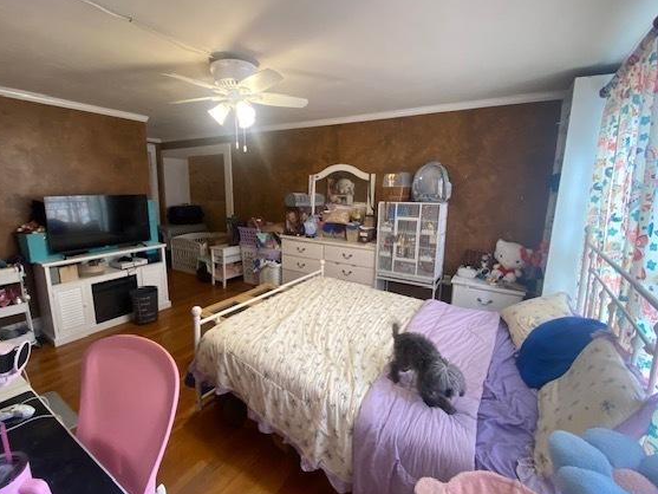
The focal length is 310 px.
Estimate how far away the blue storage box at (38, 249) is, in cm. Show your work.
Opposite edges: (21, 256), (56, 256)
Physical size ≈ 31.0 cm
Size in the image = 56 - 21 = 35 px
Depth = focal length × physical size / size in the image = 310 × 31.0 / 35 = 274.6 cm
